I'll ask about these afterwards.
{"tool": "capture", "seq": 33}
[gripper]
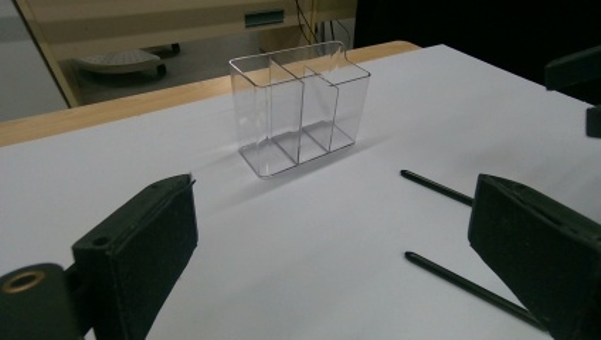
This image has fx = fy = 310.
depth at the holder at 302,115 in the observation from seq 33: 28 centimetres
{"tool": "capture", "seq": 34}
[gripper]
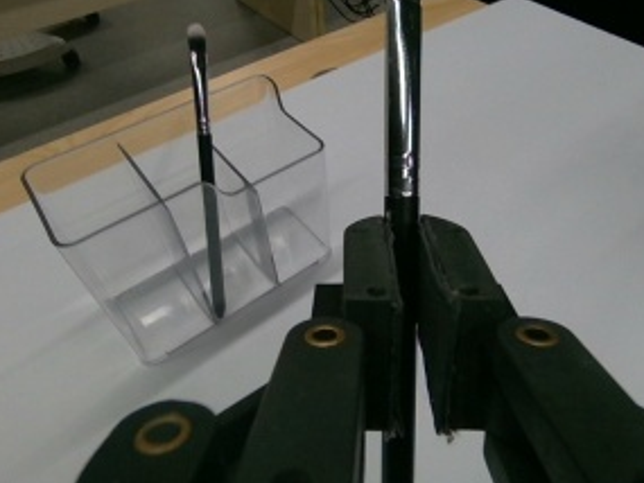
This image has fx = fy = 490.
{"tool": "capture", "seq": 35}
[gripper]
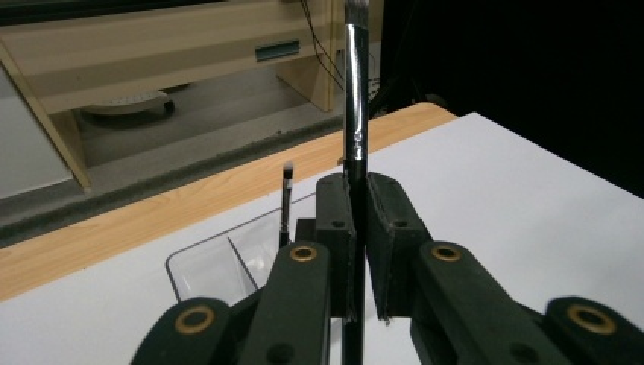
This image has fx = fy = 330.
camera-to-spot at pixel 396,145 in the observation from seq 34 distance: 10 centimetres
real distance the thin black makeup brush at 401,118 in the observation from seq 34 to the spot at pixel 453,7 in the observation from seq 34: 56 centimetres
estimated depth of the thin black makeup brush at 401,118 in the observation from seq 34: 10 centimetres
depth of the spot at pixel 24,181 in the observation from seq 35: 117 centimetres
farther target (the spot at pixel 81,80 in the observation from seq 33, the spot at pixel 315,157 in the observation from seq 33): the spot at pixel 81,80 in the observation from seq 33
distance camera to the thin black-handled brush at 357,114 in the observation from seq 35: 10 centimetres
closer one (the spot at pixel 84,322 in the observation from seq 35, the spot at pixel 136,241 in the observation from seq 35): the spot at pixel 84,322 in the observation from seq 35
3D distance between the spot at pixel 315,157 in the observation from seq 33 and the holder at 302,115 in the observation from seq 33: 7 centimetres
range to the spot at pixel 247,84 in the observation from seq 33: 25 centimetres
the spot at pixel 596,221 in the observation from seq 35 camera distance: 38 centimetres
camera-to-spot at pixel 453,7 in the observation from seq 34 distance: 58 centimetres
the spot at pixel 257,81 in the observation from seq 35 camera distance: 211 centimetres
